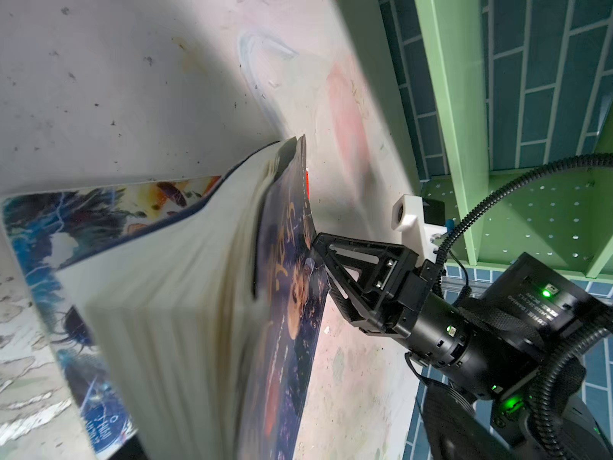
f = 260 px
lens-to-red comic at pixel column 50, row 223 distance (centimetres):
11.8
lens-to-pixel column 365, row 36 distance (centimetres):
36.5
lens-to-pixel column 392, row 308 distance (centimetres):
19.1
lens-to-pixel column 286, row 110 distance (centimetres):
25.3
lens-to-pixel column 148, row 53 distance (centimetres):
16.1
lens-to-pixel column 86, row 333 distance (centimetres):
12.9
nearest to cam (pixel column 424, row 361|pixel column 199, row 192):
pixel column 199, row 192
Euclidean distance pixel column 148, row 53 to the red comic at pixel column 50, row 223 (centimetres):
10.7
